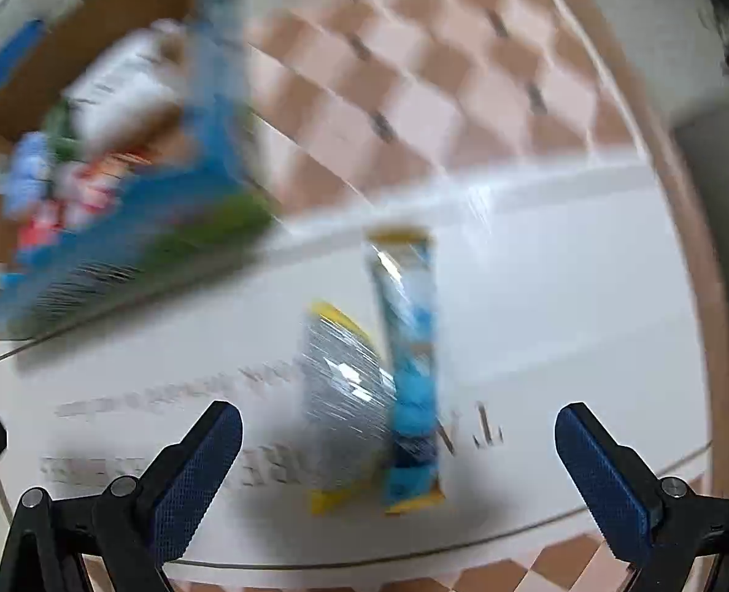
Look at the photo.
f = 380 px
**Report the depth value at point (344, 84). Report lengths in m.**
0.252 meters

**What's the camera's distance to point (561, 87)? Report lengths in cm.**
22.6 centimeters

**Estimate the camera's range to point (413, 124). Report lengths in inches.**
9.5 inches

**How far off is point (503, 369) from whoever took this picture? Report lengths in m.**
0.216 meters

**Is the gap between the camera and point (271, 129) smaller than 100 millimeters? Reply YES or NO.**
NO

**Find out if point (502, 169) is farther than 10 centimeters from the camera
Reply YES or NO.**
YES

